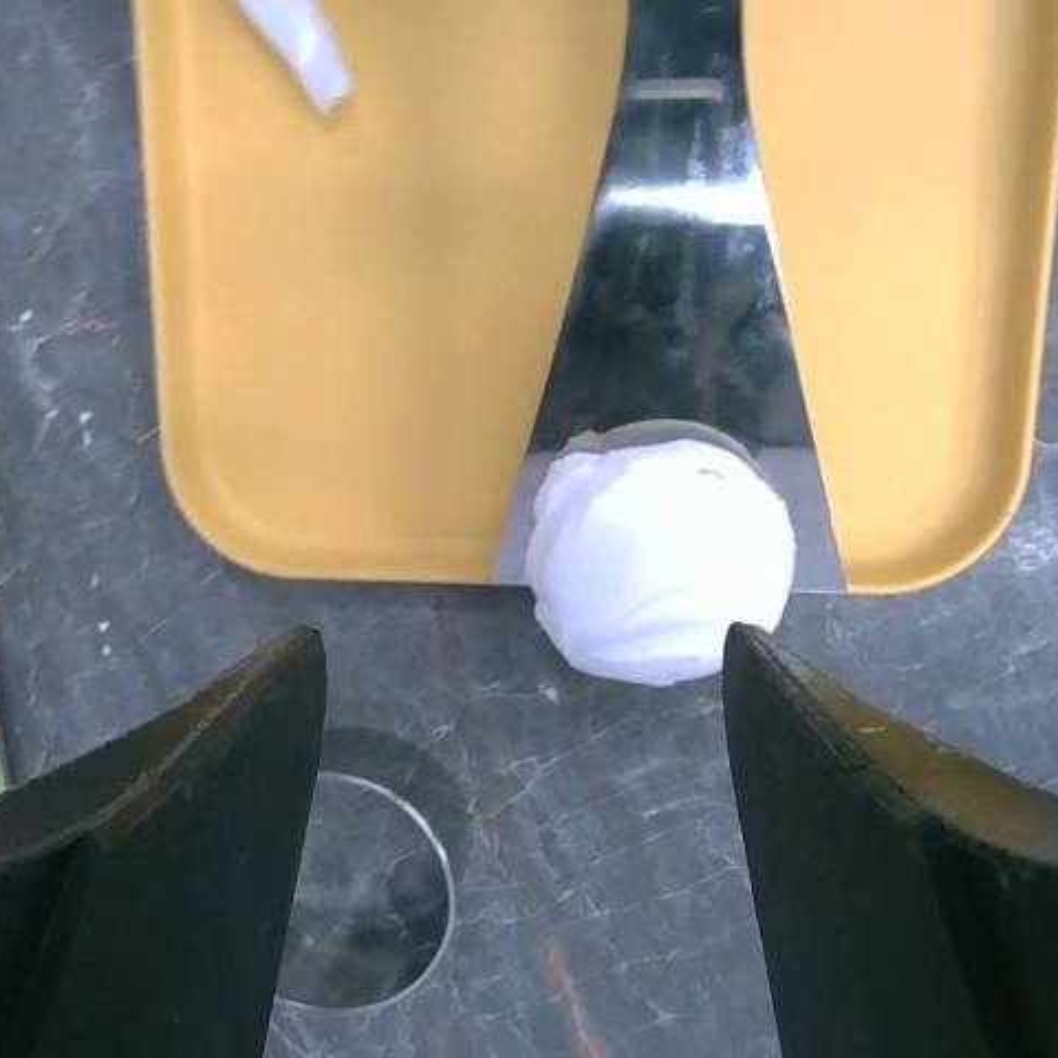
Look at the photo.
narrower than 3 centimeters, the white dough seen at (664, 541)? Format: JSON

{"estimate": false}

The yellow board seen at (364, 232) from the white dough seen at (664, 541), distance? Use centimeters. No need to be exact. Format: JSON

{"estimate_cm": 12}

